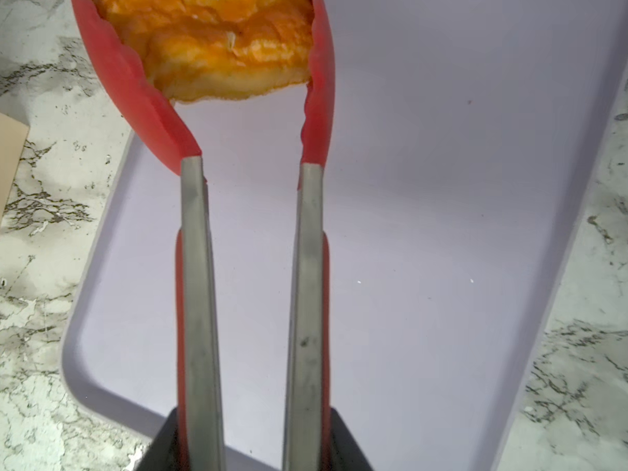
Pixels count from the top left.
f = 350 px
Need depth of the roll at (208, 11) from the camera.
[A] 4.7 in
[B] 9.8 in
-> A
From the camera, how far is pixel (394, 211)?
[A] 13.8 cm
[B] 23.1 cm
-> B
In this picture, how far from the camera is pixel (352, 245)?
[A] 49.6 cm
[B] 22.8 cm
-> B
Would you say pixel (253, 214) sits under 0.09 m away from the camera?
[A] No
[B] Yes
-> A
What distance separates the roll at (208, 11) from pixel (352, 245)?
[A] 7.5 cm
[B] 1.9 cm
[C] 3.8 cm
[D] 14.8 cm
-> D
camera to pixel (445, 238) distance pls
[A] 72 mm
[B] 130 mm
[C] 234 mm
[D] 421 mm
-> C
